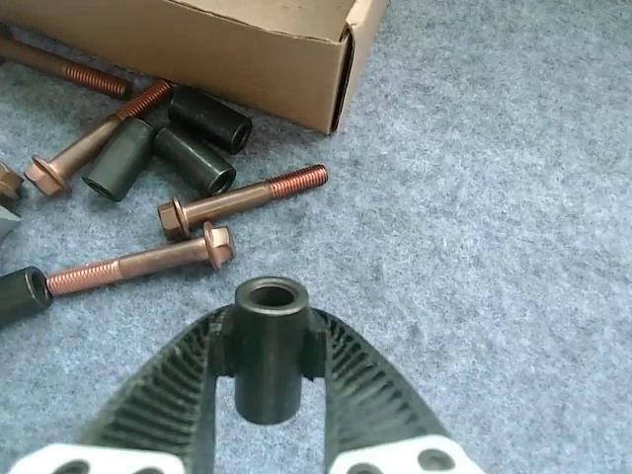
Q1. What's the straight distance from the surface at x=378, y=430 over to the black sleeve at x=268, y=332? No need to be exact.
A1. 37 millimetres

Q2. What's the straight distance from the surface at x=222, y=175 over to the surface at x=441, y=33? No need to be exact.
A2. 143 millimetres

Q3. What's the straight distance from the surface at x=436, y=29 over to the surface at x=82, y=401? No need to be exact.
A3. 240 millimetres

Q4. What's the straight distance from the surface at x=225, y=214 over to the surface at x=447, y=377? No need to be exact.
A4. 113 millimetres

